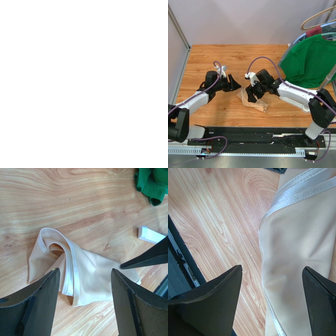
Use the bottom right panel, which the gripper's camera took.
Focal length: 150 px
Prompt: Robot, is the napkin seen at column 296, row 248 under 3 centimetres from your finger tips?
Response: Nope.

